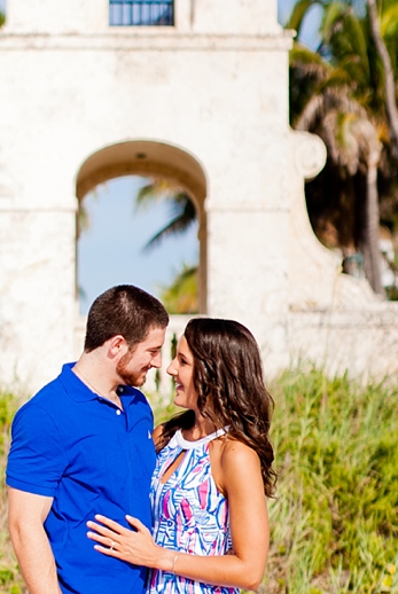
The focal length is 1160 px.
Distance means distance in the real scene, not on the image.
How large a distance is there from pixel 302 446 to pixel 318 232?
76.5 feet

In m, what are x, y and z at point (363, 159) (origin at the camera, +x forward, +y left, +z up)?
(28.37, -3.93, 3.29)

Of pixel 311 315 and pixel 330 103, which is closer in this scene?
pixel 311 315

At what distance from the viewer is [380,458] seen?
358 inches

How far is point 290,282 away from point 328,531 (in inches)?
293

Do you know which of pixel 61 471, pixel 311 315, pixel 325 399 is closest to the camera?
pixel 61 471

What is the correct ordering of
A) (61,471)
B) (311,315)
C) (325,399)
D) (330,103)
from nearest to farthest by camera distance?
(61,471) < (325,399) < (311,315) < (330,103)

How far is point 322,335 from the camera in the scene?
14.7 metres

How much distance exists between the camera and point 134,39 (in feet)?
49.7

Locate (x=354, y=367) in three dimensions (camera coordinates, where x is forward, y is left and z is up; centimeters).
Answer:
(1407, -187, -85)

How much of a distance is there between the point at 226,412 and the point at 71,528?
0.57m

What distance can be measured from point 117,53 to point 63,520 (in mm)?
12460

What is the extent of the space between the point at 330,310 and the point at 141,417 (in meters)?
11.1

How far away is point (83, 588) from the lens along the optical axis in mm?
3274

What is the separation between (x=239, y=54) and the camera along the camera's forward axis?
50.1 ft

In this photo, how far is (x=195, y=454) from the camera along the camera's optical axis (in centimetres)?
350

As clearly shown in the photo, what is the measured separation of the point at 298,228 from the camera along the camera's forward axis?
610 inches

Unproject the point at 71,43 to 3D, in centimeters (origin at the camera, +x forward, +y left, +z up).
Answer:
(1511, 166, 330)

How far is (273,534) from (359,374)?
3.49 meters

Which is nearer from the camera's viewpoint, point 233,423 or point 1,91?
point 233,423

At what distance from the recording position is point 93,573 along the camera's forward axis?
329 cm

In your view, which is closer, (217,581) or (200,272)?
(217,581)

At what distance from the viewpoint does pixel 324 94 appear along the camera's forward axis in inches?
1150
